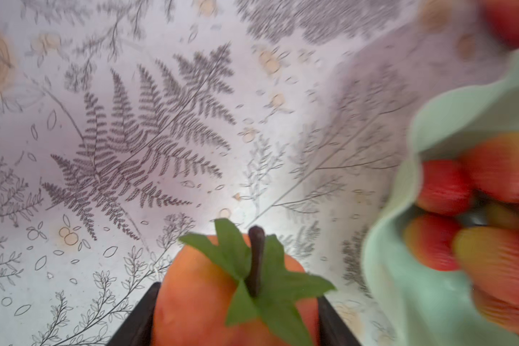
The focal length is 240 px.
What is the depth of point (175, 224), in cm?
16.5
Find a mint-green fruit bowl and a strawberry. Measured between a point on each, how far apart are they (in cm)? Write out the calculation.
Mint-green fruit bowl: pixel (454, 126), depth ≈ 15.0 cm
Strawberry: pixel (447, 187), depth ≈ 14.7 cm
Gap across the image ≈ 3.5 cm
Depth gap = 15.0 − 14.7 = 0.3 cm
Total distance = √(gap across the image² + depth gap²) = √(3.5² + 0.3²) = 3.5 cm
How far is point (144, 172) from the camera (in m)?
0.161
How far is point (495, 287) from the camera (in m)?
0.126
